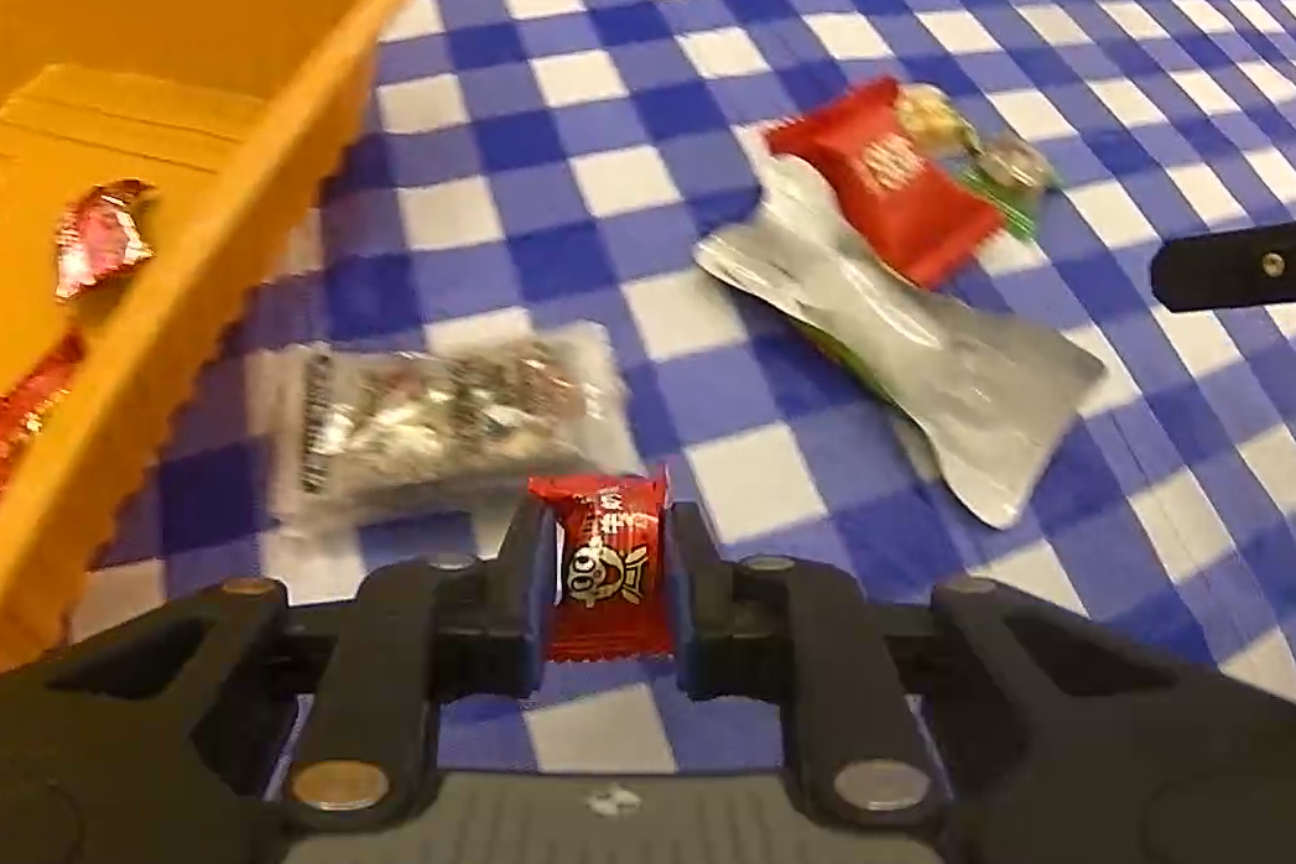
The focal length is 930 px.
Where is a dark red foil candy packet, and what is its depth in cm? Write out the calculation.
Location: (928, 225)
Endpoints: (826, 106), (959, 266)
Span in the image = √((959 - 826)² + (266 - 106)²) = 208 px
Physical span ≈ 6.4 cm
Depth = focal length × physical span / span in the image = 930 × 6.4 / 208 = 28.6 cm
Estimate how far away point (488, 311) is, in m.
0.255
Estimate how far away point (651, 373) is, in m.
0.245
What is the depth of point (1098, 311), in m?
0.264
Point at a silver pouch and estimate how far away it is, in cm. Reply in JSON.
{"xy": [997, 388], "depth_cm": 22.6}
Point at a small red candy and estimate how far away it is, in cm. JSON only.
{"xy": [103, 243], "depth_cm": 24.5}
